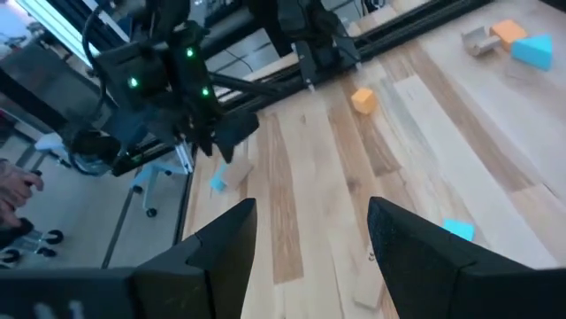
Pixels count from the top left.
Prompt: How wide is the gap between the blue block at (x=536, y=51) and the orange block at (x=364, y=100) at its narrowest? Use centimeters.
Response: 20.6

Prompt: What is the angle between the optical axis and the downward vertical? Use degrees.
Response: 48

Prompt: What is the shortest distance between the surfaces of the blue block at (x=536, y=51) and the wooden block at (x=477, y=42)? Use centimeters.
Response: 2.8

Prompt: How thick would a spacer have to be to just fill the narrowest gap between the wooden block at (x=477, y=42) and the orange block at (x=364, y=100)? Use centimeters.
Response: 16.8

